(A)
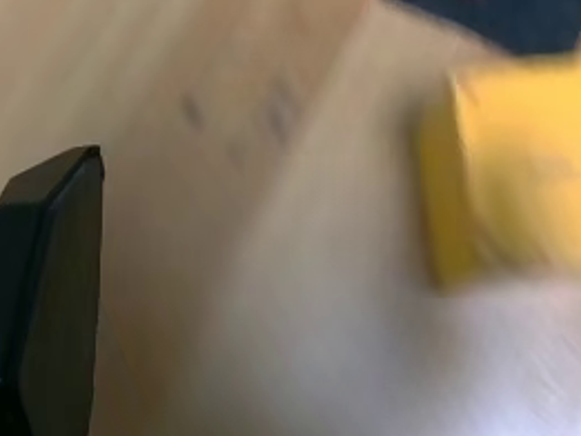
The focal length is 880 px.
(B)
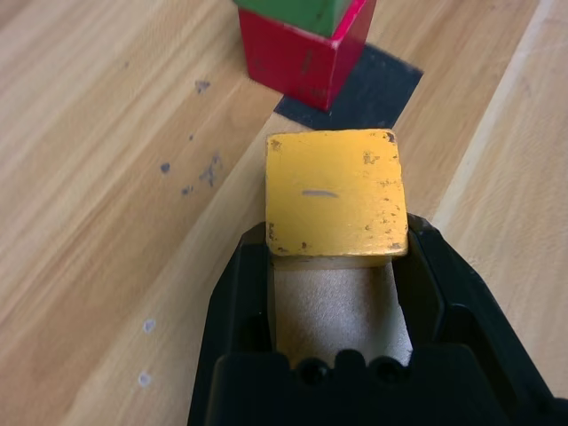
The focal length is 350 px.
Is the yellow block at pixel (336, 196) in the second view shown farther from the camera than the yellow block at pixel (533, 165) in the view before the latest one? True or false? False
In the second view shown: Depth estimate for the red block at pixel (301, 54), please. ~13.1 centimeters
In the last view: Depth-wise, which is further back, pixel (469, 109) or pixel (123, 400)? Pixel (469, 109)
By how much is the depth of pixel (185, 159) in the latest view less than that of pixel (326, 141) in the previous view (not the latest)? 5.3 centimeters
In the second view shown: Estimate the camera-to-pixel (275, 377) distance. ~6.0 centimeters
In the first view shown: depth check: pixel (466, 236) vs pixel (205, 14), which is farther Pixel (205, 14)
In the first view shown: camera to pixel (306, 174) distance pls ~19.8 centimeters
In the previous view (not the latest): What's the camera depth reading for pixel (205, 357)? ~18.7 centimeters
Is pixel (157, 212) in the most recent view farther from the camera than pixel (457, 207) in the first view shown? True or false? False
